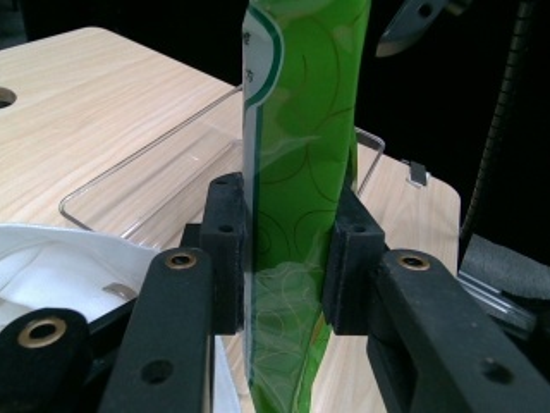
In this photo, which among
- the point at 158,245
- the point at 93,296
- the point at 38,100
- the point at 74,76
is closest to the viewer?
the point at 93,296

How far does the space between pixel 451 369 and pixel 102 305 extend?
0.577 feet

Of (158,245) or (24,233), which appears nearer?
(24,233)

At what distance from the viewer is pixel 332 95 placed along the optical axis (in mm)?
71

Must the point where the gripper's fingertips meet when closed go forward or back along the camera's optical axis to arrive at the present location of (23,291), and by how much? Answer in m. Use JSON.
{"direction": "forward", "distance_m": 0.070}

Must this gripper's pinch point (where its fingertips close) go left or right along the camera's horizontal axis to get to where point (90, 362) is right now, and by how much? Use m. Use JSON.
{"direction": "left", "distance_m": 0.033}

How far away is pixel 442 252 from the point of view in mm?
401

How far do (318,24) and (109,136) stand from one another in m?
0.376

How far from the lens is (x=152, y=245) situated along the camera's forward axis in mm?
306

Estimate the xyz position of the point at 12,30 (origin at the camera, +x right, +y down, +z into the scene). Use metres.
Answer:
(-1.100, -0.741, 1.485)

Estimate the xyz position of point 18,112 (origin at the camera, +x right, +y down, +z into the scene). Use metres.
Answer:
(-0.273, -0.100, 0.376)

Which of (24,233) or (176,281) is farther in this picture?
(24,233)

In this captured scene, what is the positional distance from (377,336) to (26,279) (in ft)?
0.598

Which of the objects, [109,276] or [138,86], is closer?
[109,276]

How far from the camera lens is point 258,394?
0.109 meters

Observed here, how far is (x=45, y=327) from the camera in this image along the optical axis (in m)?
0.059

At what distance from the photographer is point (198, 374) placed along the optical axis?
4.9 centimetres

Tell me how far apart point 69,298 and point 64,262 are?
1.9 centimetres

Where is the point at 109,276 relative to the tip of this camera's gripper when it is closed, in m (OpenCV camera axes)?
(-0.091, 0.035, 0.081)

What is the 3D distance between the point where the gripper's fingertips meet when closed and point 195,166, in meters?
0.298

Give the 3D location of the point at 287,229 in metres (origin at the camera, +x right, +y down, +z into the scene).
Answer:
(0.003, 0.005, 0.084)

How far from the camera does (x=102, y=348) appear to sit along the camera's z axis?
0.216ft

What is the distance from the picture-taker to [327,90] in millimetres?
71

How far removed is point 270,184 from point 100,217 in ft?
0.903

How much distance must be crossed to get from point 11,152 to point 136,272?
9.71 inches

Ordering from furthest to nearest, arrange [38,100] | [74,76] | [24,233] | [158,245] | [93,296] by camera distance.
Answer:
1. [74,76]
2. [38,100]
3. [158,245]
4. [93,296]
5. [24,233]

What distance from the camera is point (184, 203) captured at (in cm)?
35.1
